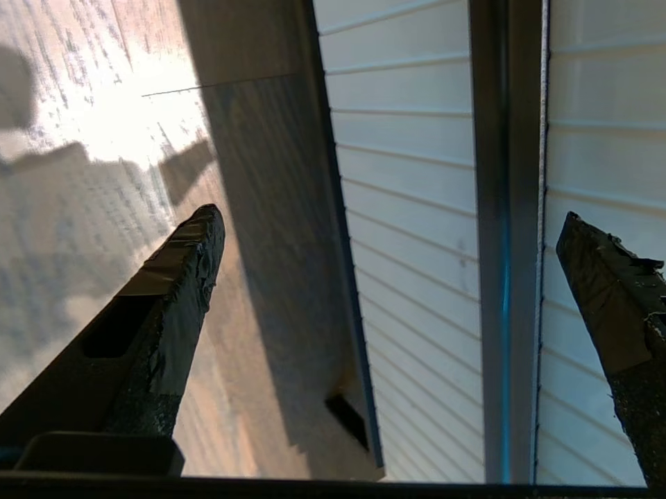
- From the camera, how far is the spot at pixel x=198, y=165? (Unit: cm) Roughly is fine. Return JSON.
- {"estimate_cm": 35}
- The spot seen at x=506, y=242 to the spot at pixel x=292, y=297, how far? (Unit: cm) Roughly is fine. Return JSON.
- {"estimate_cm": 29}
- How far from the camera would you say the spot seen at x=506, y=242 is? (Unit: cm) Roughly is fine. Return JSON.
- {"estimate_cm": 15}
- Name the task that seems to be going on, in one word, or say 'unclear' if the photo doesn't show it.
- Unclear
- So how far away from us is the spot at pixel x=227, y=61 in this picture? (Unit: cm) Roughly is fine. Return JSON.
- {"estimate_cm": 35}
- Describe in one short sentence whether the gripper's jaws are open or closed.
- The gripper's jaws are wide open.
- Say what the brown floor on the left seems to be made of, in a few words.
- Wood or wood-look planks
